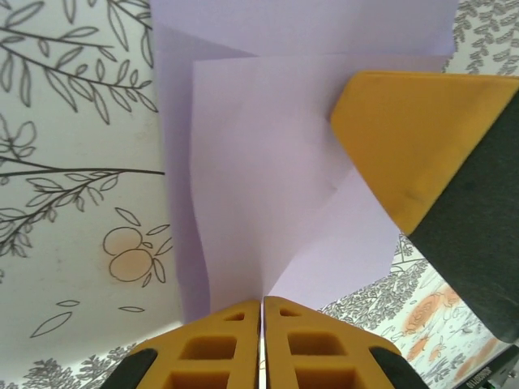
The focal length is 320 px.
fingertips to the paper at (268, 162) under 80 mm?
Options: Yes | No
Yes
